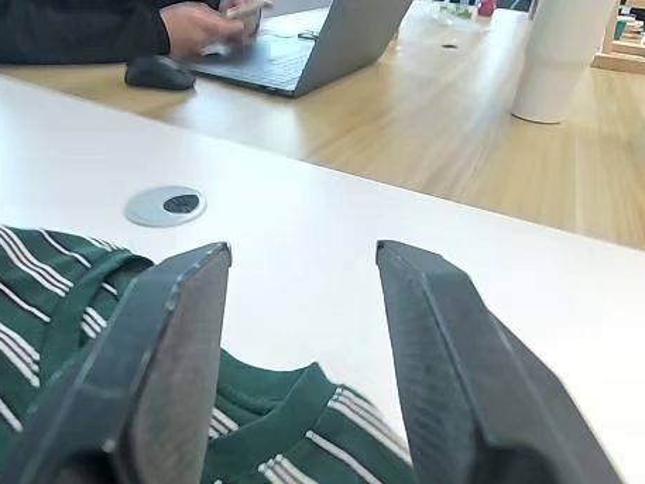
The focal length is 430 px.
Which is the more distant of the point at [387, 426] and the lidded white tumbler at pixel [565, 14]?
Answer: The lidded white tumbler at pixel [565, 14].
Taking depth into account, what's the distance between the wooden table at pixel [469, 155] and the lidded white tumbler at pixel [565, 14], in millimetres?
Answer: Around 185 mm.
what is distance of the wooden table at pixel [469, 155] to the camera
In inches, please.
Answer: Around 18.5 in.
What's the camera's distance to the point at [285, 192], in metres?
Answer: Around 0.371 m.
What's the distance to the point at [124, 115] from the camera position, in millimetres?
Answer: Around 495 mm.
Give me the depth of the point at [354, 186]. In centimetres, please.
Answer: Around 38.5 cm.
